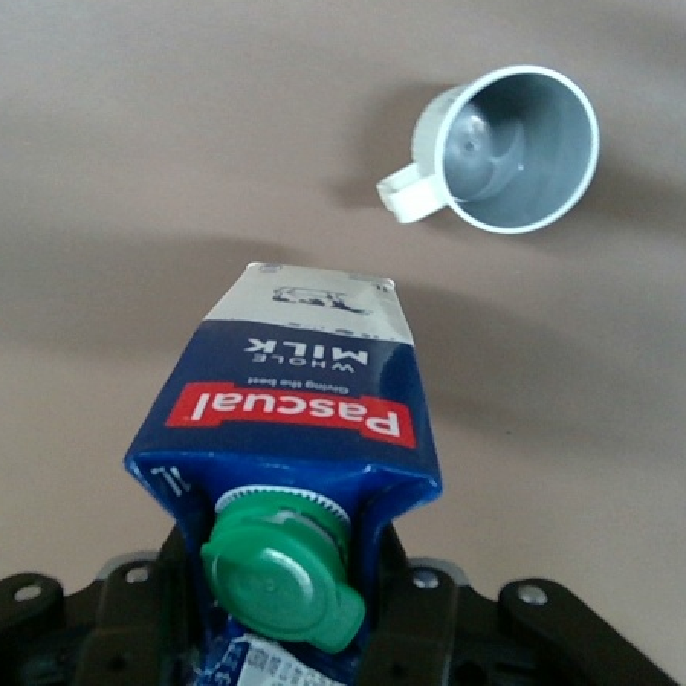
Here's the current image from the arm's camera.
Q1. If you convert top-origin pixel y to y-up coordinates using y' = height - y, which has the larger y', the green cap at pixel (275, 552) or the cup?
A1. the cup

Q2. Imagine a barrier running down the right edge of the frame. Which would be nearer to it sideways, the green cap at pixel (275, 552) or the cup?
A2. the cup

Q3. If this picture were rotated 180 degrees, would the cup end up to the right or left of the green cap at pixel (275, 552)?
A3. left

